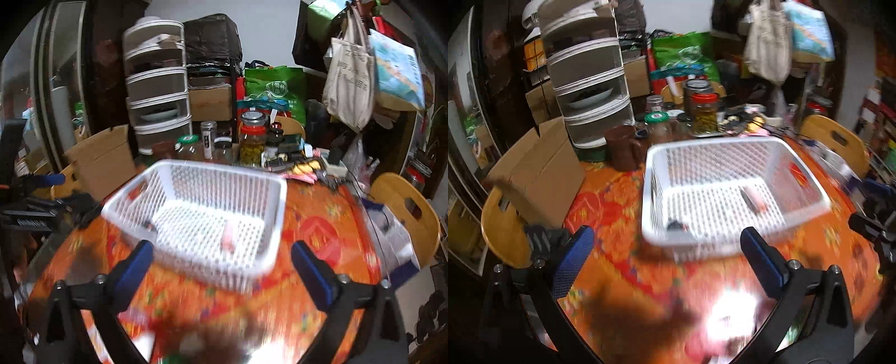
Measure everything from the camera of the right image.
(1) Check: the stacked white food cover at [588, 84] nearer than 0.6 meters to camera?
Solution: yep
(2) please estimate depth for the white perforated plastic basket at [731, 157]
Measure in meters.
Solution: 0.360 meters
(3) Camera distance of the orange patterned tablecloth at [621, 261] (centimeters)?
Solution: 28.8 centimeters
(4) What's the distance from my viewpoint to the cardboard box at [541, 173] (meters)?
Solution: 0.301 meters
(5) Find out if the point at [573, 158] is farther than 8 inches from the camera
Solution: yep
